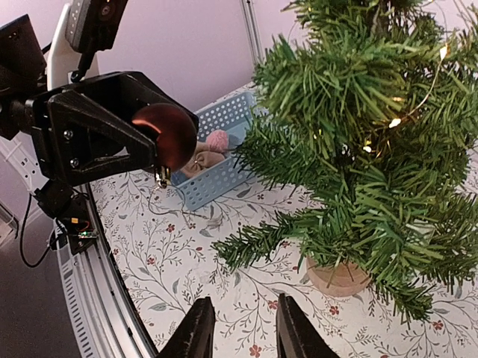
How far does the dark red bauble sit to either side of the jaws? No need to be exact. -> I'd say 4cm to the left.
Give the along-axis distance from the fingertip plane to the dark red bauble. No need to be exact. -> Estimated 8cm.
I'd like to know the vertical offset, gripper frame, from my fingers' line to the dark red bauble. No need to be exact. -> Shift 6cm up to line up.
